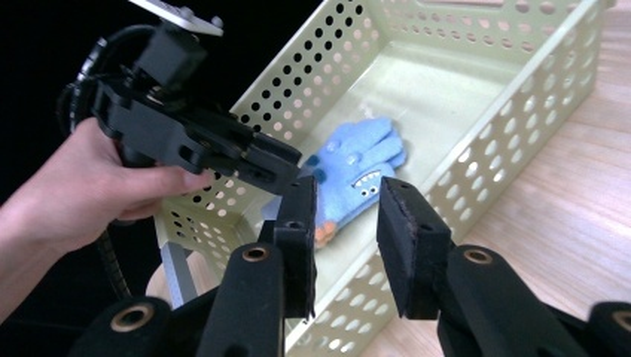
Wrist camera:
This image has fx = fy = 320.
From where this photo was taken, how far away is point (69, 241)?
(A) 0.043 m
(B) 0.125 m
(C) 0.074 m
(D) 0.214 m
(D)
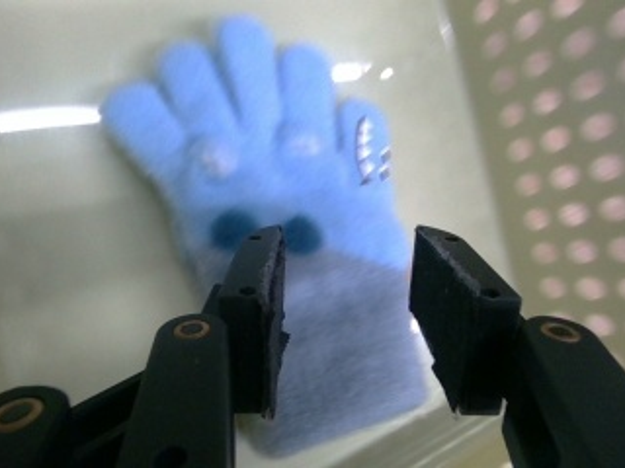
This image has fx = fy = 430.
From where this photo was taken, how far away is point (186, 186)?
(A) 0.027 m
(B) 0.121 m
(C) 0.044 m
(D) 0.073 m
(B)
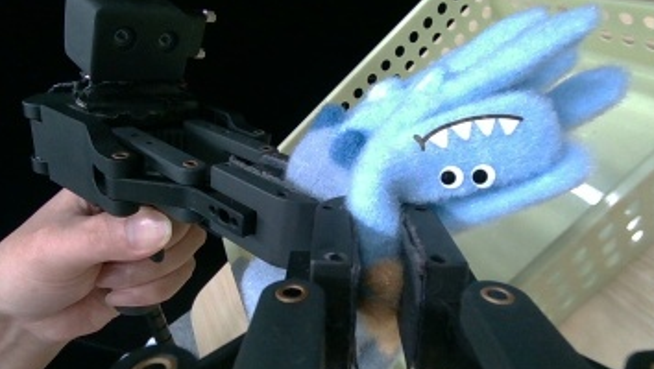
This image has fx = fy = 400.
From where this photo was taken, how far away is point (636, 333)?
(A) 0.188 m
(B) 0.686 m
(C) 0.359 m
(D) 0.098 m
(A)
